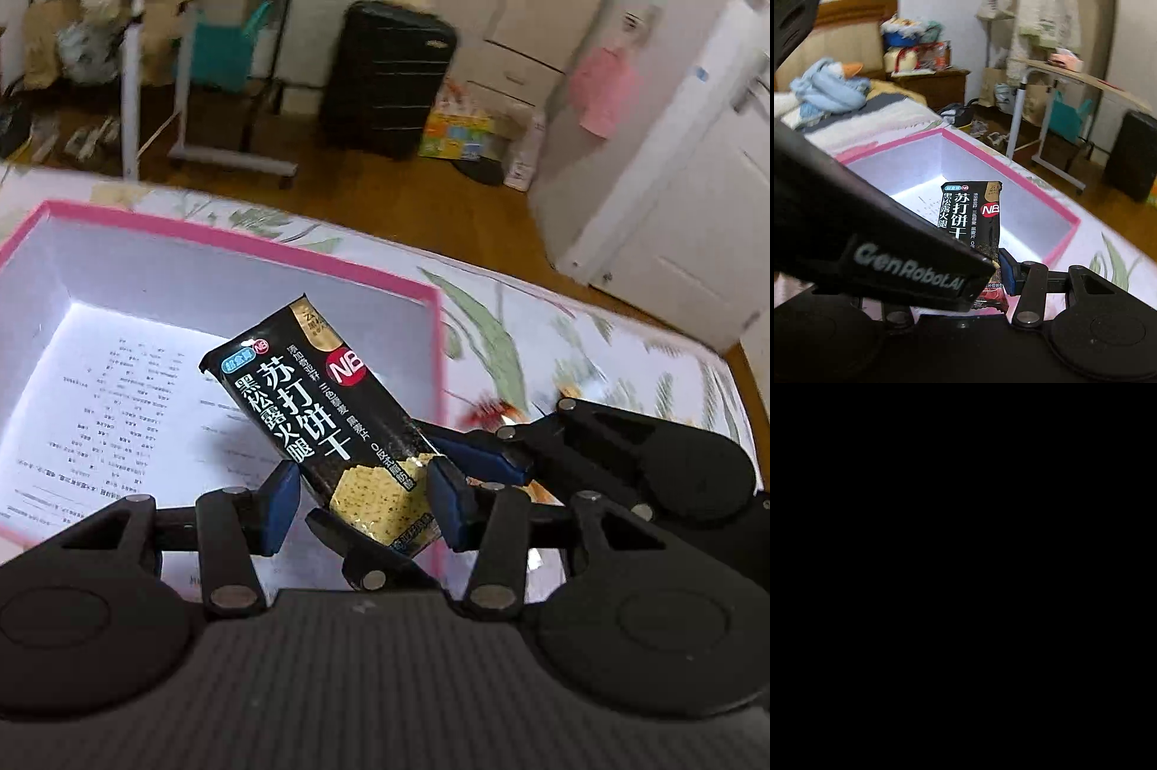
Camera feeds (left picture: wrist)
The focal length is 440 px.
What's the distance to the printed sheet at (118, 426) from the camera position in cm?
27.0 centimeters
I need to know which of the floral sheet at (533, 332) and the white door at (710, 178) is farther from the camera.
the white door
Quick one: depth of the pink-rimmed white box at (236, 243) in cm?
25.9 centimeters
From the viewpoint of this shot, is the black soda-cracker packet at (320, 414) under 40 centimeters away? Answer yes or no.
yes
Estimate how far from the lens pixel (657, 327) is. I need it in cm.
146.3 centimeters
